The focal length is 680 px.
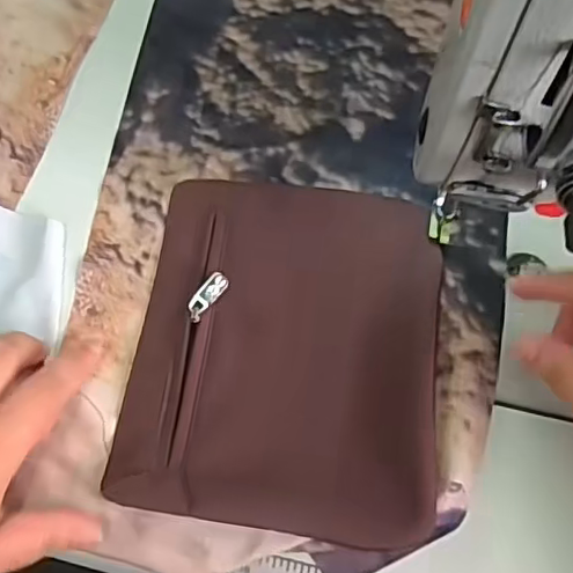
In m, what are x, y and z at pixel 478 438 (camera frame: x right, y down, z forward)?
(0.090, 0.071, 0.332)

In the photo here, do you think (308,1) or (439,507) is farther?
(308,1)

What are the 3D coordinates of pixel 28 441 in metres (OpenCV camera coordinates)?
(-0.107, 0.065, 0.277)

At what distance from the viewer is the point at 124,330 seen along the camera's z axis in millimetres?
356

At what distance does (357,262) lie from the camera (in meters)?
0.361

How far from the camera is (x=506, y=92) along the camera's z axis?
0.232 meters

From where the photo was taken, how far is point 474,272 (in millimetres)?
373

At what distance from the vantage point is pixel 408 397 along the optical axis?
32.8 cm

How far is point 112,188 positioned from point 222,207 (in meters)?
0.068

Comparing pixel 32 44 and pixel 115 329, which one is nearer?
pixel 115 329

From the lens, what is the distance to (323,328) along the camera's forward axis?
1.137 ft

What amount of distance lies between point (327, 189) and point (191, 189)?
78 millimetres

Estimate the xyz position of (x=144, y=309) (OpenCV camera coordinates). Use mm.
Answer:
(-77, 12, 361)

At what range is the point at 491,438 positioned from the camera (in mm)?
337

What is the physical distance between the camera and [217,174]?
39.1cm

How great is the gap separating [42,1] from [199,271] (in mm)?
237

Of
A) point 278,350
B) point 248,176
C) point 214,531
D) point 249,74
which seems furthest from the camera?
point 249,74

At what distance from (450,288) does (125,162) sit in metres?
0.200

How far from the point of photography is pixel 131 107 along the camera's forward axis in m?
0.416

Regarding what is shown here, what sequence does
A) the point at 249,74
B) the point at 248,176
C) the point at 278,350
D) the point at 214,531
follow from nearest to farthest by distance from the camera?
the point at 214,531 → the point at 278,350 → the point at 248,176 → the point at 249,74

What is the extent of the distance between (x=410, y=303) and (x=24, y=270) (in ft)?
0.677

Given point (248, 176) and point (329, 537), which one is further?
point (248, 176)

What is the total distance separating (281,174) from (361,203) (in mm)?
49
